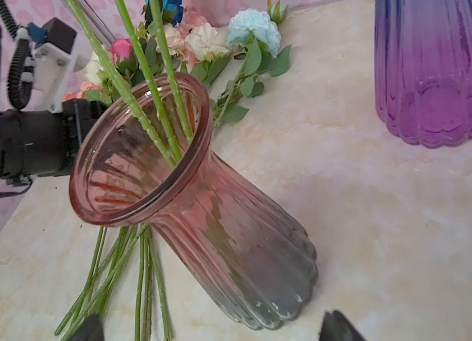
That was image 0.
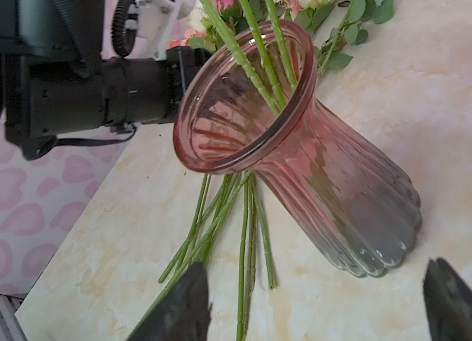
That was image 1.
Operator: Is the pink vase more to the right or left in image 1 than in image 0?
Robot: right
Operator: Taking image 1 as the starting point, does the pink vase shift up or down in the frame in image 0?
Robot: down
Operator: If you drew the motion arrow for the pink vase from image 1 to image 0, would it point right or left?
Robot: left
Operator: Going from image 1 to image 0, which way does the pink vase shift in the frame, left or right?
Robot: left
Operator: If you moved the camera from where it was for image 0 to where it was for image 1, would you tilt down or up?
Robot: down
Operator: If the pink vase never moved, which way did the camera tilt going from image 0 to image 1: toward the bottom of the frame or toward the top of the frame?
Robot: toward the bottom of the frame
